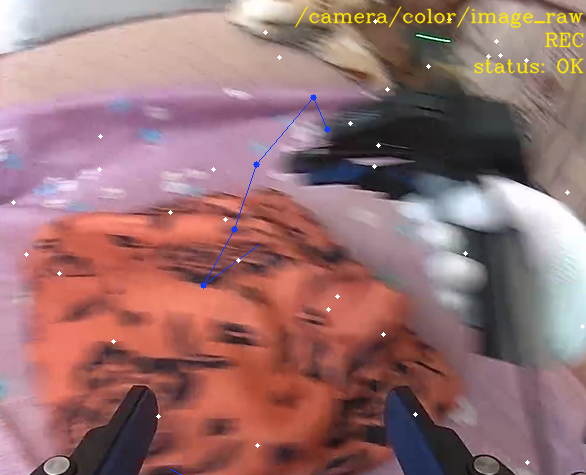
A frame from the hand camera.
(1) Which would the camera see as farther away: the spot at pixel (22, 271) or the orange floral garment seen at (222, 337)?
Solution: The spot at pixel (22, 271) is farther.
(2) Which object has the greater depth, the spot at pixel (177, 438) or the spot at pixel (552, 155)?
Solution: The spot at pixel (552, 155) is deeper.
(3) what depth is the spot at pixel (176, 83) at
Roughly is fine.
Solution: It's about 50 cm away.
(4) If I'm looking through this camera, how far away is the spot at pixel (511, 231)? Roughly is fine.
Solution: It's roughly 17 cm from the lens.
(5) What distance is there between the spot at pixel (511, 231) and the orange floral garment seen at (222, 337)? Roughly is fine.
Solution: My estimate is 17 cm.
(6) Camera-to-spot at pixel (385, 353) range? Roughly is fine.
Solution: Roughly 23 cm.
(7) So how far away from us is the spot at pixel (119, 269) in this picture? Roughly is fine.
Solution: Close to 25 cm.
